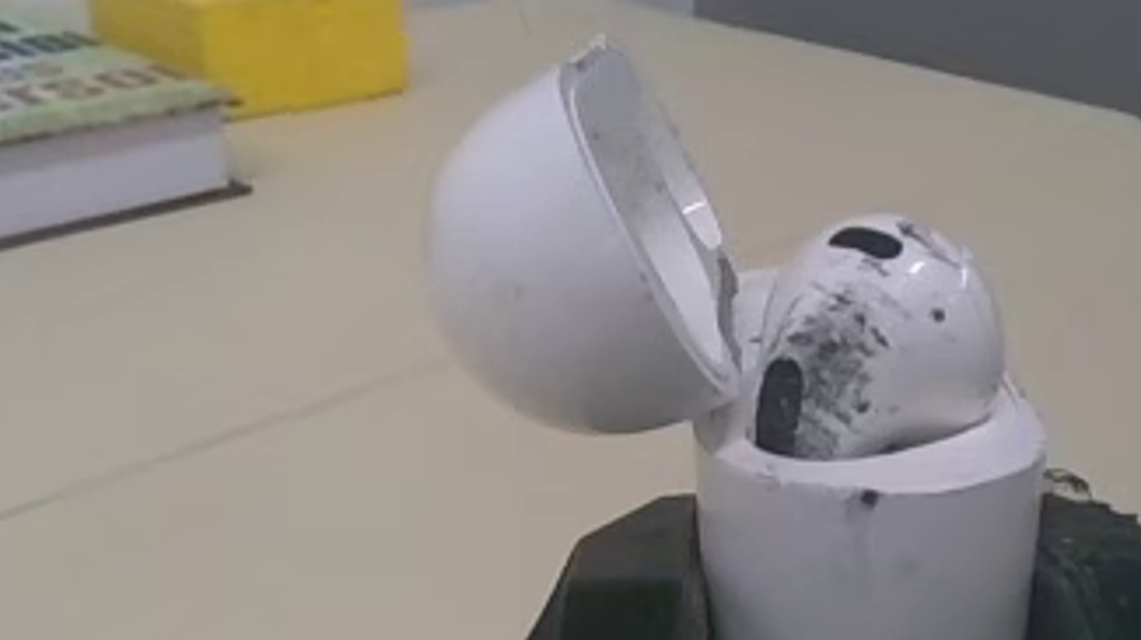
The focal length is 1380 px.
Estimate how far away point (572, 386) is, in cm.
7.6
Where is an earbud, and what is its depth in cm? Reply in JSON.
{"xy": [883, 330], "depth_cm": 7.4}
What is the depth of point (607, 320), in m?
0.074
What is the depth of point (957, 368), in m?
0.075
